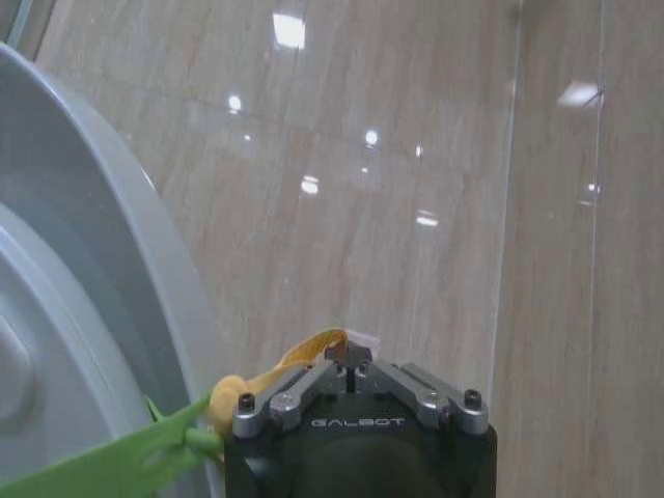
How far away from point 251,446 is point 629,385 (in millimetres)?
403

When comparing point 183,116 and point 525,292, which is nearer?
point 525,292

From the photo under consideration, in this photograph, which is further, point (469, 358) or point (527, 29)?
point (527, 29)

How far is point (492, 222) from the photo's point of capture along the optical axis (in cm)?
67.7

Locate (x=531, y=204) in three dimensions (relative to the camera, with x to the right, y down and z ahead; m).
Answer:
(0.351, -0.067, 0.598)

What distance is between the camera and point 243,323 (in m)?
0.66

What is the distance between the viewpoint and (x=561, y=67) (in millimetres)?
585

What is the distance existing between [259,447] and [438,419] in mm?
65

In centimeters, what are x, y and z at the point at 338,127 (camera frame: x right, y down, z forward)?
(0.6, -19.9, 69.9)

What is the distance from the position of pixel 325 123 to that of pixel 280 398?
2.033ft

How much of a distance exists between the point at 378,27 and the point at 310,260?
407 millimetres

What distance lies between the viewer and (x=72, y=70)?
719 millimetres

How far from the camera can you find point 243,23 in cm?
71.8

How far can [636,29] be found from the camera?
428 mm

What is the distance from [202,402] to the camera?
14.7 centimetres

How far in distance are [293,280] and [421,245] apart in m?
0.26

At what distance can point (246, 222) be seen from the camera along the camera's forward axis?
0.68 m

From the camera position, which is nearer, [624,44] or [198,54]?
[624,44]

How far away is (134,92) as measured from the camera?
72.1 centimetres

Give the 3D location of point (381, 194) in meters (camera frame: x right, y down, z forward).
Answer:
(0.093, -0.092, 0.683)

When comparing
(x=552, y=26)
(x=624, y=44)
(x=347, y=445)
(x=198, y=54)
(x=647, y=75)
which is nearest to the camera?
(x=347, y=445)

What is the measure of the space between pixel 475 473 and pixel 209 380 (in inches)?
4.64

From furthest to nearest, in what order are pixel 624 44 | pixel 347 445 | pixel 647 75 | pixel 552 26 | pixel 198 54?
1. pixel 198 54
2. pixel 552 26
3. pixel 624 44
4. pixel 647 75
5. pixel 347 445
